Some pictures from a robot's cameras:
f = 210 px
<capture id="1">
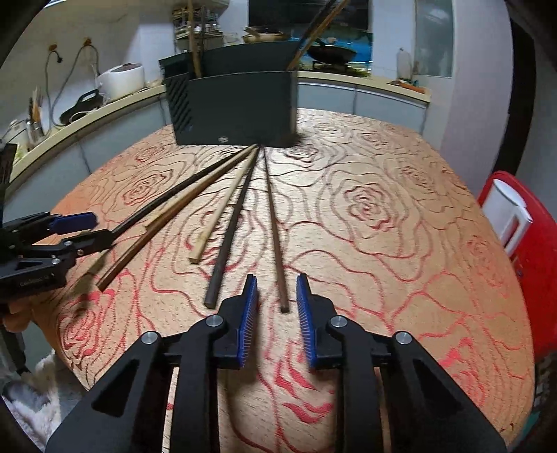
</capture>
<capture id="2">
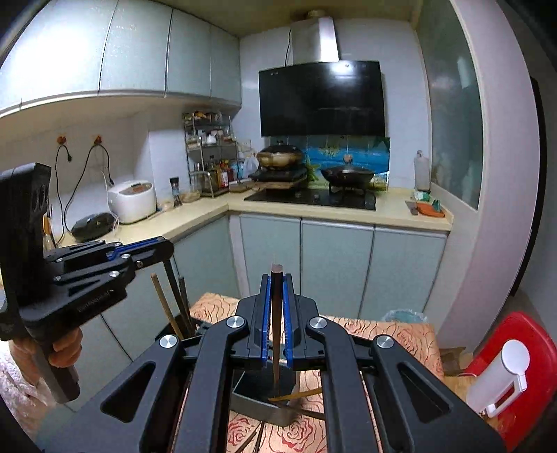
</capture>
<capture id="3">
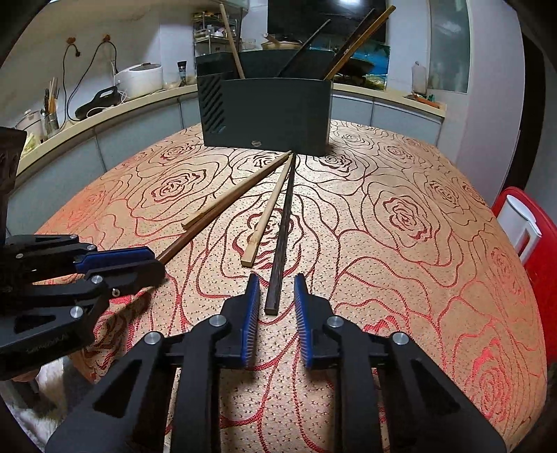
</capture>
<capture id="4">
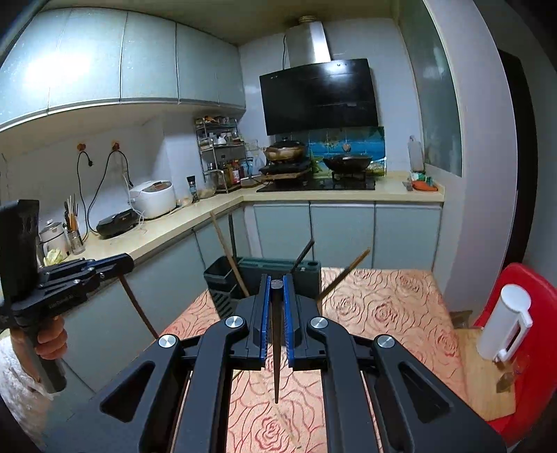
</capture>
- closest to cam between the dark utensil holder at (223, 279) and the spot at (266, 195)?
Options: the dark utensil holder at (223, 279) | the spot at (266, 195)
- the dark utensil holder at (223, 279)
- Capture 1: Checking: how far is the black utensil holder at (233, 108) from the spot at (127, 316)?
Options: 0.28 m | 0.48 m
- 0.28 m
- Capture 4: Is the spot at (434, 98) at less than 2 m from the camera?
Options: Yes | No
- Yes
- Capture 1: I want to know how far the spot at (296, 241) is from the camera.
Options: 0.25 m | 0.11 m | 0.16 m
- 0.16 m
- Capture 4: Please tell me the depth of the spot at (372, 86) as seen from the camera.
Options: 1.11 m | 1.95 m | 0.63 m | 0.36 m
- 1.11 m
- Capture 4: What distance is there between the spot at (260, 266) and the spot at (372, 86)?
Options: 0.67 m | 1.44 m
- 1.44 m
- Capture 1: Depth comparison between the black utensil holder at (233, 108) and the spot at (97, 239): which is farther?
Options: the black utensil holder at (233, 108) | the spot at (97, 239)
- the black utensil holder at (233, 108)
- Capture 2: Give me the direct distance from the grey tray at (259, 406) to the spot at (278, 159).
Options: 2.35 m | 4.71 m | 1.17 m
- 1.17 m
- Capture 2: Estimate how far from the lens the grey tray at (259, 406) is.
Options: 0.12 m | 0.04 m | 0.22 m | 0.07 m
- 0.22 m
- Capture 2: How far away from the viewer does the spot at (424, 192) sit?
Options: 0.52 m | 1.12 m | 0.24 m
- 1.12 m
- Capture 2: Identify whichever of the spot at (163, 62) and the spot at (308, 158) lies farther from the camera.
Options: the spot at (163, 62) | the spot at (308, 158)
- the spot at (308, 158)
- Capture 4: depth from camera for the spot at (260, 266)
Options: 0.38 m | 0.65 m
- 0.38 m
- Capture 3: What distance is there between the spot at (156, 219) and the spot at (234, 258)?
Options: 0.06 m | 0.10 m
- 0.10 m
